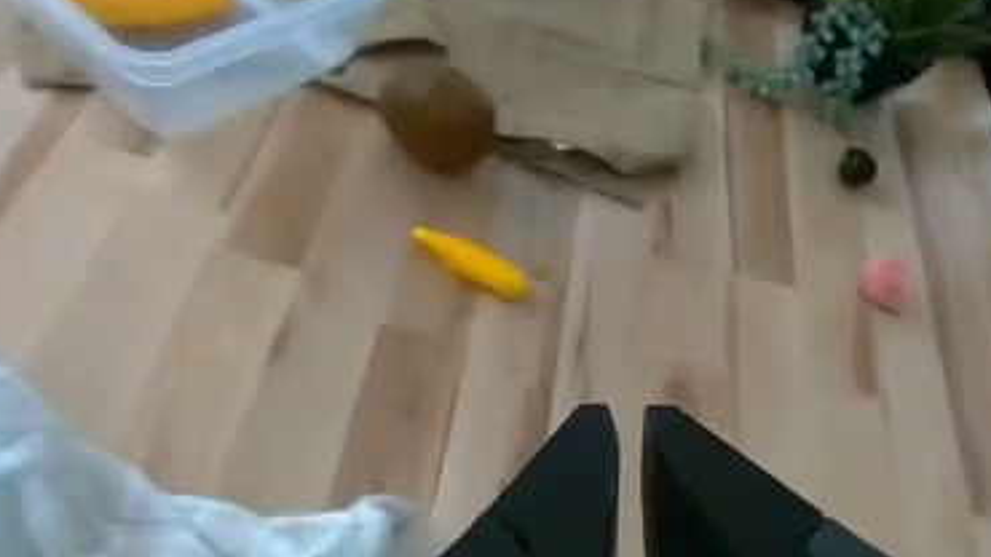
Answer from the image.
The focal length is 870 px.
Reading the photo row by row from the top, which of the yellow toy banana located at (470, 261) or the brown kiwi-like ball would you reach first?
the brown kiwi-like ball
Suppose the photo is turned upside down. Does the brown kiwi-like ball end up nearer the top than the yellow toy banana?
no
